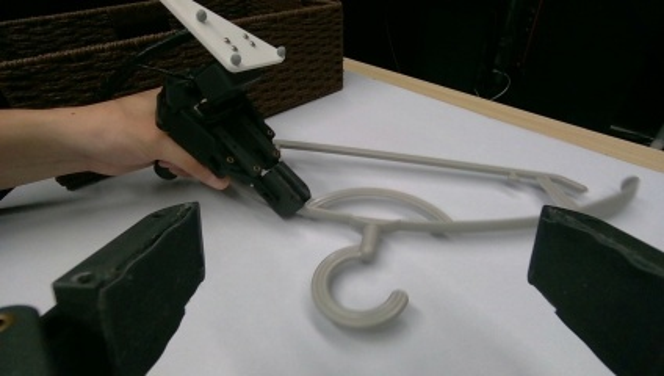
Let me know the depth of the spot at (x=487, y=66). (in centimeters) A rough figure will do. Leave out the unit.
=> 158
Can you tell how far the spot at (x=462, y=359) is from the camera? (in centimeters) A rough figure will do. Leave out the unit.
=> 20
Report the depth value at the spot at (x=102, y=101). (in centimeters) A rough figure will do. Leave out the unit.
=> 32
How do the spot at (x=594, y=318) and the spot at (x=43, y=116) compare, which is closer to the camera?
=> spot at (x=594, y=318)
